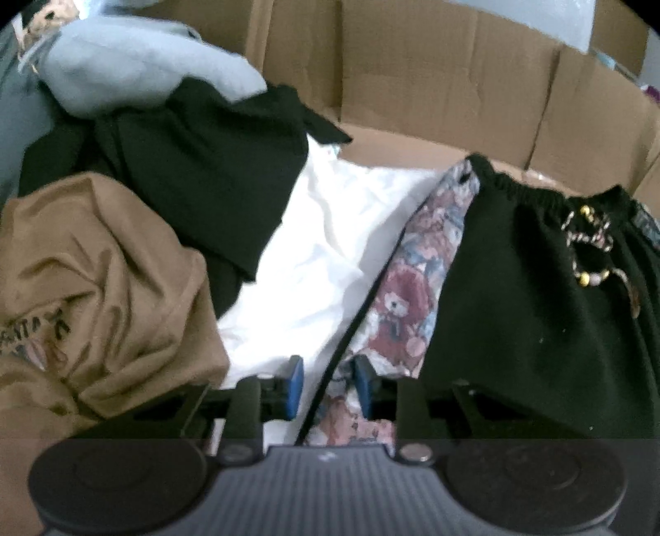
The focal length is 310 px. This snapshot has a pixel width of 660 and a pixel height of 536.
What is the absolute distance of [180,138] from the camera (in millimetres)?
177

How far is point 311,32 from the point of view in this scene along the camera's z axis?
317 millimetres

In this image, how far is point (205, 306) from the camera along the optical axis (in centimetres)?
16.3

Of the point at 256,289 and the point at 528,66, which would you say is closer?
the point at 256,289

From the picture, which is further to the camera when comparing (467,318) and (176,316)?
(467,318)

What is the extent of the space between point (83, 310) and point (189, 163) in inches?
4.65

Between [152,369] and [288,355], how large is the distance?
78mm

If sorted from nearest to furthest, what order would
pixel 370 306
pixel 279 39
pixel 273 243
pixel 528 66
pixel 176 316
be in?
pixel 176 316 → pixel 370 306 → pixel 273 243 → pixel 528 66 → pixel 279 39

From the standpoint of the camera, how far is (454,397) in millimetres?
80

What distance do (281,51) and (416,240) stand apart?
1.214 ft

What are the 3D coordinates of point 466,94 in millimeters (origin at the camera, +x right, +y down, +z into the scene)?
(187, -256, 324)

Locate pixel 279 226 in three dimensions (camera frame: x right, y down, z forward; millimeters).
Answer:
(-33, -41, 211)

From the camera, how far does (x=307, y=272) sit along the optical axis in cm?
20.5

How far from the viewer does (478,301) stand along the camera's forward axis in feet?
0.63

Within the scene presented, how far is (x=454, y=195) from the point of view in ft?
0.79

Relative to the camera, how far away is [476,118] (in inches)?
13.55

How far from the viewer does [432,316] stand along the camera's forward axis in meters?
0.17

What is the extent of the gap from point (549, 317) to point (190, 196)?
10.37 inches

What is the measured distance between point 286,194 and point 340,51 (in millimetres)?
291

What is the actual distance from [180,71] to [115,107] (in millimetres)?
65

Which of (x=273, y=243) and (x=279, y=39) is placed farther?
(x=279, y=39)

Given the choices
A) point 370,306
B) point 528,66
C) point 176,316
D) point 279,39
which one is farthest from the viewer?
point 279,39

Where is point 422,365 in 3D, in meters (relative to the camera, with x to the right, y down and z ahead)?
(0.055, 0.047, 0.167)
